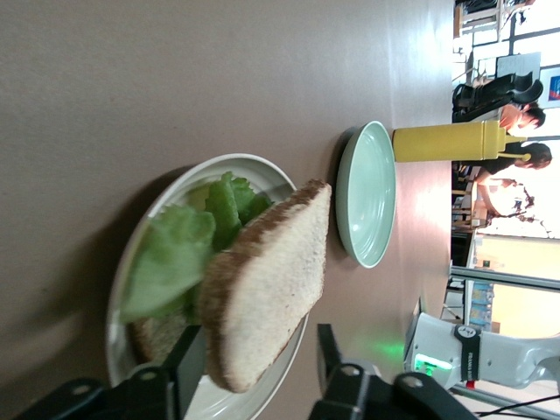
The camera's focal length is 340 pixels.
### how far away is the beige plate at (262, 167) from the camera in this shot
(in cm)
About 26.2 centimetres

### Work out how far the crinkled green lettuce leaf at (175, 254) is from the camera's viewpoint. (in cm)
About 17.7 centimetres

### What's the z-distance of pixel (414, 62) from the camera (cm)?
About 74.4 centimetres

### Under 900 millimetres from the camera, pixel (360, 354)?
Yes

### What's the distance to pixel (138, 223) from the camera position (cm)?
About 19.9 centimetres

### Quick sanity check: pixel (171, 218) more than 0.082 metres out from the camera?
Yes

